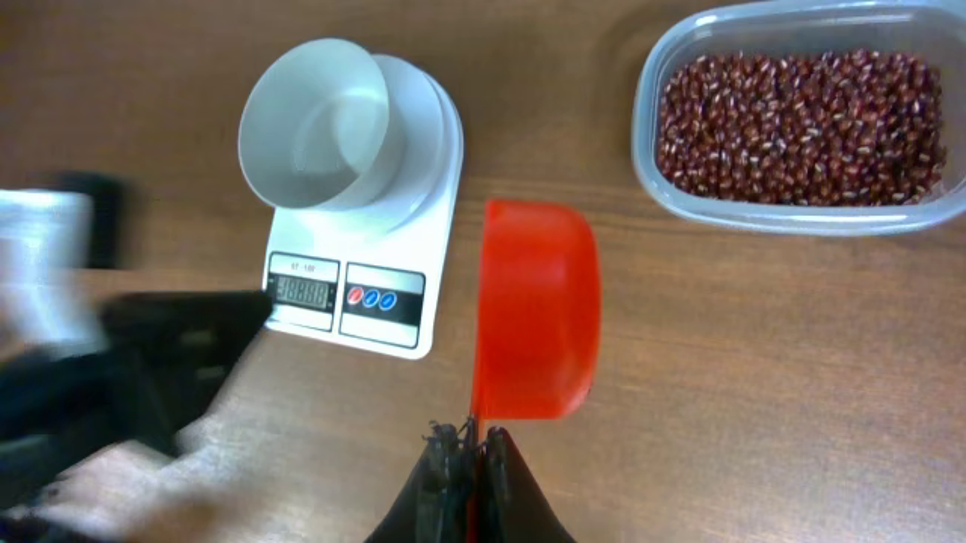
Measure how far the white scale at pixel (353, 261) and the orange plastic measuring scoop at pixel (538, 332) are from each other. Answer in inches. ~11.7 in
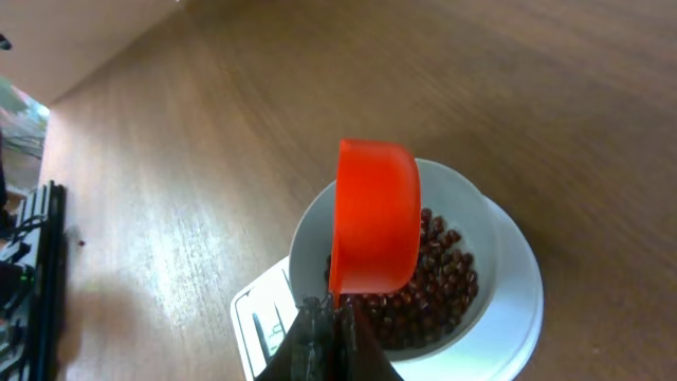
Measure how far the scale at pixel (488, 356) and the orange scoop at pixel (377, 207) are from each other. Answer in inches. ~5.6 in
